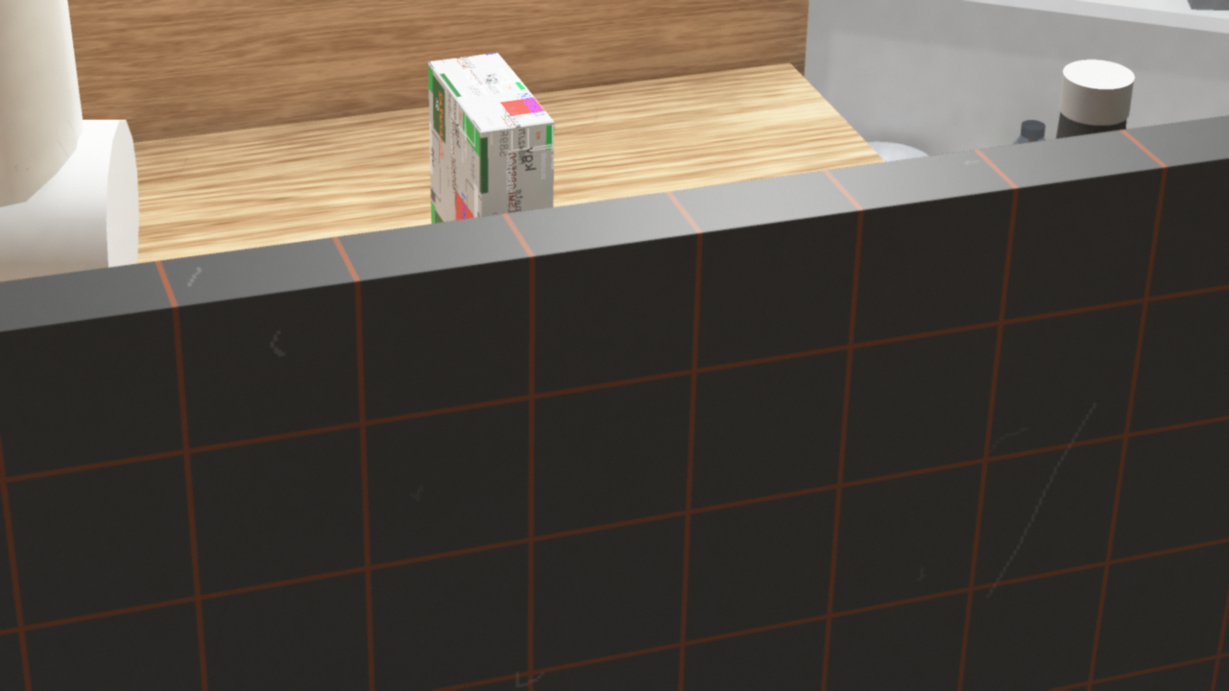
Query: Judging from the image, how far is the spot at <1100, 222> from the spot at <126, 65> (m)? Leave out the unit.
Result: 1.18
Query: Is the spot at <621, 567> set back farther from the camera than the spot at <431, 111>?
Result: No.
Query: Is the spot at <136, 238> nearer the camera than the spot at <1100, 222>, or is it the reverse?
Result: spot at <1100, 222>
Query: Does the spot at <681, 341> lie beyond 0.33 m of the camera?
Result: Yes.
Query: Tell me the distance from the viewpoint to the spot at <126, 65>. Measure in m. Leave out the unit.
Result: 1.65
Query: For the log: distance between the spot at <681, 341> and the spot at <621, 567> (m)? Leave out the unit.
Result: 0.06
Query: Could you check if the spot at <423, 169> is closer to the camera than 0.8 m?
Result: No.
